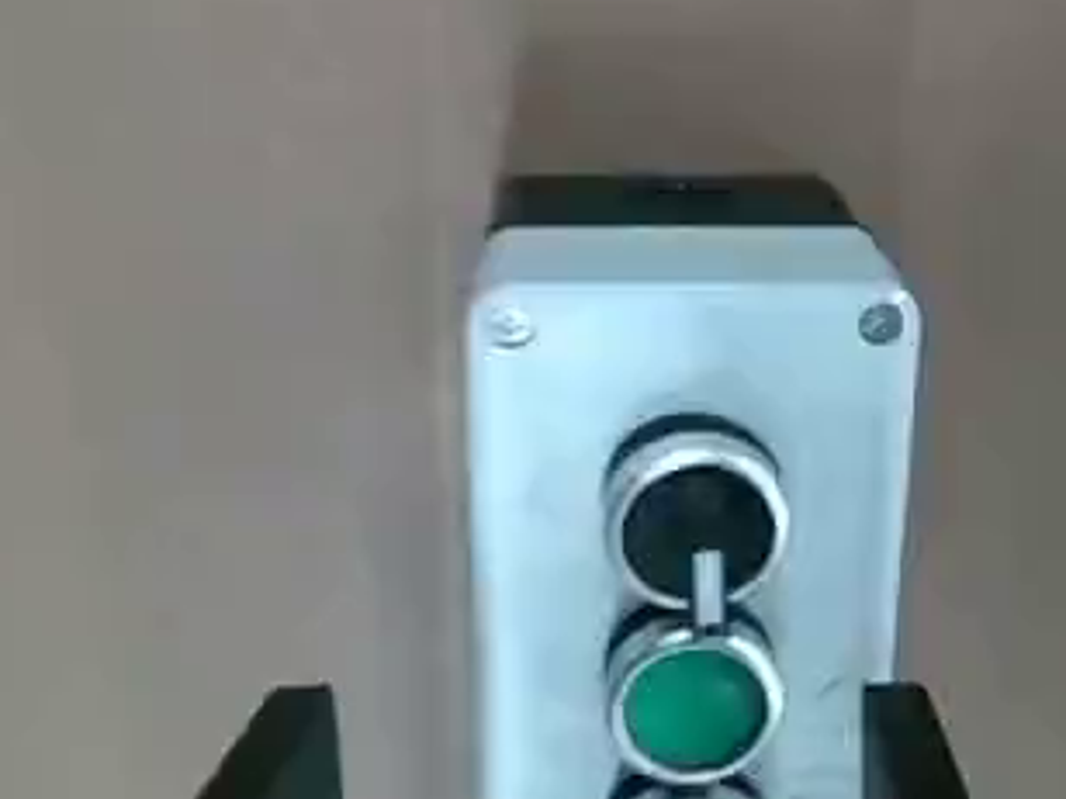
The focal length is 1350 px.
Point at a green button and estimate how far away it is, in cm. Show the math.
Position in the image: (697, 707)
Endpoints: (624, 709), (766, 709)
Size in pixels = 766 − 624 = 142 px
True size ≈ 2.3 cm
Depth = focal length × true size / size in pixels = 1350 × 2.3 / 142 = 21.9 cm
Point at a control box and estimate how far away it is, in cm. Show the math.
Position in the image: (690, 351)
Endpoints: (475, 627), (894, 627)
Size in pixels = 894 − 475 = 419 px
True size ≈ 6.9 cm
Depth = focal length × true size / size in pixels = 1350 × 6.9 / 419 = 22.2 cm
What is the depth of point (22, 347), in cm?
26.7
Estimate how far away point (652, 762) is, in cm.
21.5
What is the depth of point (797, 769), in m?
0.231
